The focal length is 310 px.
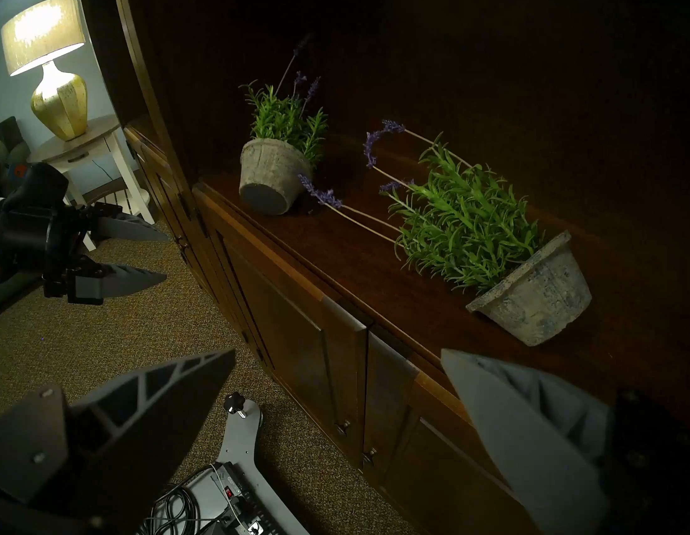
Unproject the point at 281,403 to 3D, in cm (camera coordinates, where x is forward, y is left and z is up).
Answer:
(97.7, 21.1, -45.1)

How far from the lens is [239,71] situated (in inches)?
18.84

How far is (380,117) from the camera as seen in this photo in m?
0.508

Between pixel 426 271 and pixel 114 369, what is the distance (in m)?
1.305

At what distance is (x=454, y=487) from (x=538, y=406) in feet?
1.104

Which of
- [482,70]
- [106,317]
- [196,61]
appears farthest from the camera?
[106,317]

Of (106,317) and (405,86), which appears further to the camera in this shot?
(106,317)

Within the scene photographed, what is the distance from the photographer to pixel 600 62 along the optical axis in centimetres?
25.2

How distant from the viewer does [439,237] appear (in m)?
0.256

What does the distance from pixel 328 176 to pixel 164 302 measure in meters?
1.181

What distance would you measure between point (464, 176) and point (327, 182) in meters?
0.256

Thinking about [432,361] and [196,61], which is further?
[196,61]

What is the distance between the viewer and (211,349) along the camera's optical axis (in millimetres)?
1132

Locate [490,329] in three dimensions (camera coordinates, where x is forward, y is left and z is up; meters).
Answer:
(0.268, -0.131, -0.055)

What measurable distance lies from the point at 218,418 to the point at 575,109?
1.129 m

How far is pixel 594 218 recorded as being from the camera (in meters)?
0.343

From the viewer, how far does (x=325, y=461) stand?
84.5 cm

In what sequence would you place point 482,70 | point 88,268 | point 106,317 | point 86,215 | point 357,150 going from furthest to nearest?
point 106,317 → point 357,150 → point 482,70 → point 86,215 → point 88,268

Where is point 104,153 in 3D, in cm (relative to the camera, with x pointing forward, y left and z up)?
(141.5, 126.8, 60.7)

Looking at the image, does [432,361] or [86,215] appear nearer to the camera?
[432,361]

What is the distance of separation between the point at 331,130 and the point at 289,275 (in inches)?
15.24

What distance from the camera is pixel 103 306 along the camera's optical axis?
1.302 m

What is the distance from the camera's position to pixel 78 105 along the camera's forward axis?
123.3cm
